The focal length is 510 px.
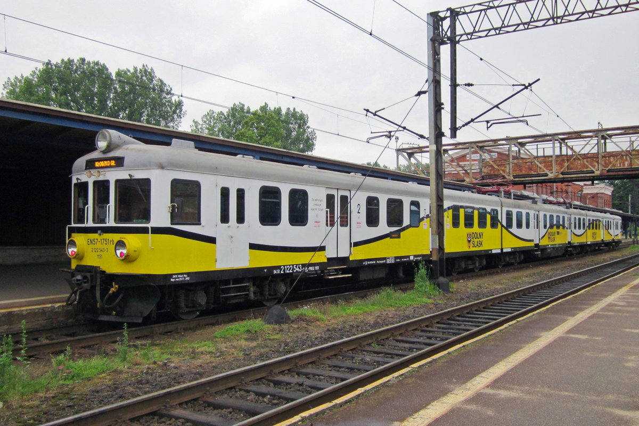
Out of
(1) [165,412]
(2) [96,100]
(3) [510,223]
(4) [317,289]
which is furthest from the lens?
(2) [96,100]

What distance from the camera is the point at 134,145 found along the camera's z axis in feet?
29.7

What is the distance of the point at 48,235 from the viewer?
18.6m

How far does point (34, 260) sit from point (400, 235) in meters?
12.6

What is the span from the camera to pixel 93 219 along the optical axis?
9.16 metres

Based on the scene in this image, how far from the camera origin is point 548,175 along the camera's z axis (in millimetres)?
28016

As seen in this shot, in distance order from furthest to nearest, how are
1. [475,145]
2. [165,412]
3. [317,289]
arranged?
1. [475,145]
2. [317,289]
3. [165,412]

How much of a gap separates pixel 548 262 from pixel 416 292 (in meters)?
17.1

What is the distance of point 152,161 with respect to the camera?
28.4 feet

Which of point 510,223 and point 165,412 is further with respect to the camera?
point 510,223

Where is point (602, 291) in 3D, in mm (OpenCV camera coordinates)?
(8094, 2246, 14484)

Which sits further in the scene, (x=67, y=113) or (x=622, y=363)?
(x=67, y=113)

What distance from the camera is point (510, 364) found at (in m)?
6.65

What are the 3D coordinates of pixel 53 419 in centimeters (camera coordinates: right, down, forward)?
(-249, 193, 474)

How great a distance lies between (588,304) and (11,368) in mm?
11688

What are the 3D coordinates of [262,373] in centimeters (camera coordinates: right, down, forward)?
(-69, 195, 616)

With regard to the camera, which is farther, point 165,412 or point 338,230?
point 338,230

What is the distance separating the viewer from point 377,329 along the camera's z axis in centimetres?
842

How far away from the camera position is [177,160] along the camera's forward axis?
29.2 feet

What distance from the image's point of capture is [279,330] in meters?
8.80

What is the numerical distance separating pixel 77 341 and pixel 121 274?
1315mm

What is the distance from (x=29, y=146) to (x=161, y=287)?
7.26 m

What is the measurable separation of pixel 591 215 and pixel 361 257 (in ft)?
91.1
